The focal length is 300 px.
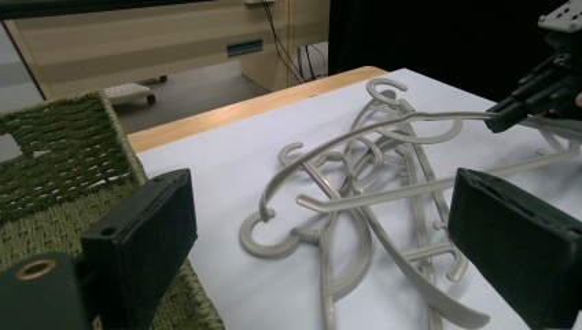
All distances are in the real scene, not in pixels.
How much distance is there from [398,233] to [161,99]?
6.152 feet

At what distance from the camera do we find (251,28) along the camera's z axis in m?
1.542

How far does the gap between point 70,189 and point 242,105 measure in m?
0.325

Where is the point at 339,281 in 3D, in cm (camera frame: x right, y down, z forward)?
(4.3, 10.3, 26.4)

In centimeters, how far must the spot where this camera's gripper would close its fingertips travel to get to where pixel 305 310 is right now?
17.9

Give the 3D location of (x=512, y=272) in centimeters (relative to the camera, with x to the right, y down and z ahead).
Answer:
(5.4, 2.6, 7.2)

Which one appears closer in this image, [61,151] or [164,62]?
[61,151]

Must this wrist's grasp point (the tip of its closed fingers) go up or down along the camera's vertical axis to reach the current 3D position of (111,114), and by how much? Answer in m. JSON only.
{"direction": "up", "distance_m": 0.053}

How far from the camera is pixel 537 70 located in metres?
0.362

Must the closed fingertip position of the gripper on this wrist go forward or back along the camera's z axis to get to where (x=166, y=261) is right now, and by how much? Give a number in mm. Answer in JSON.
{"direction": "back", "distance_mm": 37}

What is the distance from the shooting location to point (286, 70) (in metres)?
1.840

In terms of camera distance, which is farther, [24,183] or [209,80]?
[209,80]

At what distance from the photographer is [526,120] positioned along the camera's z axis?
369 mm

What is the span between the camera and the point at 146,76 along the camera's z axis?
4.458 ft

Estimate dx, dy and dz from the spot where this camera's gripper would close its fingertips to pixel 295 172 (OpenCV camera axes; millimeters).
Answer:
(-4, 2, 280)

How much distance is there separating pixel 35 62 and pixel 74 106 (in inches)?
44.76

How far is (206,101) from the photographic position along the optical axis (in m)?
1.872

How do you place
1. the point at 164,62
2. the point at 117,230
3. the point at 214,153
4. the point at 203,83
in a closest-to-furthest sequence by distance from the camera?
the point at 117,230, the point at 214,153, the point at 164,62, the point at 203,83

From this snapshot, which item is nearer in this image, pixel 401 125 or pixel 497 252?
pixel 497 252

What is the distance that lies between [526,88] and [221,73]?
2.111 meters

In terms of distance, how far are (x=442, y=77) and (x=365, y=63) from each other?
18.52 inches

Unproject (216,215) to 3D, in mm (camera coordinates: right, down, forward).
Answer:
(-84, 56, 333)

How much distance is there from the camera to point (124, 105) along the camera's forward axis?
71.05 inches

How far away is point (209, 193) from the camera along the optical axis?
361 mm

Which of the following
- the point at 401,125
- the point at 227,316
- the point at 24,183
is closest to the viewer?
the point at 227,316

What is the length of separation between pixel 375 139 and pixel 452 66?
3.148 feet

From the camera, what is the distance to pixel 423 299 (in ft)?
0.830
